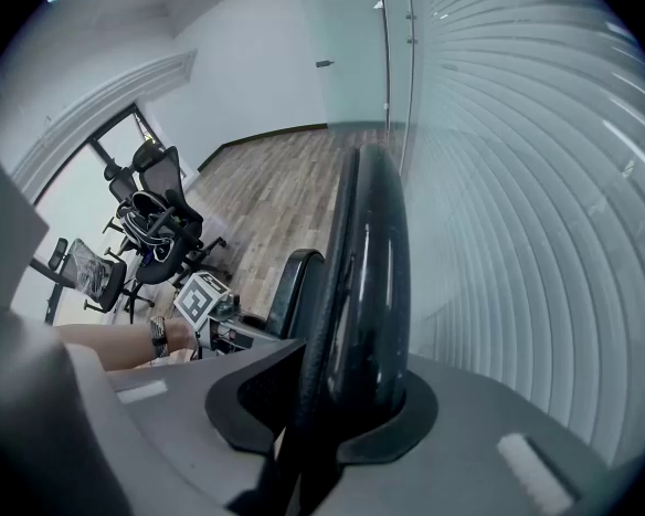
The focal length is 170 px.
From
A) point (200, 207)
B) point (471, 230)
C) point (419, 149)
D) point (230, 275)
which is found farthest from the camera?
point (200, 207)

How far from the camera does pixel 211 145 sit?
237.7 cm

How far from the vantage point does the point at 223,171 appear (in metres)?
2.106

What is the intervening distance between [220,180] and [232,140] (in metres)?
1.229

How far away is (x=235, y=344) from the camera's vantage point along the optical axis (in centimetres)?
23.2

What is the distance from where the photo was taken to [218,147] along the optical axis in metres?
2.523

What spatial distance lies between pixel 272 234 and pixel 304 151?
1.311 metres

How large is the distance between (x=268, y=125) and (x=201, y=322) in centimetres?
307.0

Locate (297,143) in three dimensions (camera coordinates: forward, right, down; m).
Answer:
(2.075, -0.359, -1.622)

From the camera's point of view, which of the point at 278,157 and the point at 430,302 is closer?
the point at 430,302

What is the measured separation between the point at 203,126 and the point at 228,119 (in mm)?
459

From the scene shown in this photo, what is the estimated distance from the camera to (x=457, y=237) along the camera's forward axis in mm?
264

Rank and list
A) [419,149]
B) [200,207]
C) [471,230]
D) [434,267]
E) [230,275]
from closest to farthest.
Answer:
[471,230] < [434,267] < [419,149] < [230,275] < [200,207]

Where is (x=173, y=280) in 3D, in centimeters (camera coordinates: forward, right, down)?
(109.7, -121.0, 17.8)

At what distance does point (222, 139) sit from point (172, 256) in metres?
2.976

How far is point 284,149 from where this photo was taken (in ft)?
6.682

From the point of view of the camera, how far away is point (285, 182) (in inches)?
64.02

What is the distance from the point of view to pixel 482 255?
18.5 cm

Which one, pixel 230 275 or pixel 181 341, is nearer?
pixel 181 341

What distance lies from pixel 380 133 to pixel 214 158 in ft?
9.369

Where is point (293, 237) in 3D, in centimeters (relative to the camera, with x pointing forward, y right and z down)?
(126.0, -22.4, -16.1)

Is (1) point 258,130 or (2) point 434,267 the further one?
(1) point 258,130

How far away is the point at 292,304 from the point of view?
300 millimetres
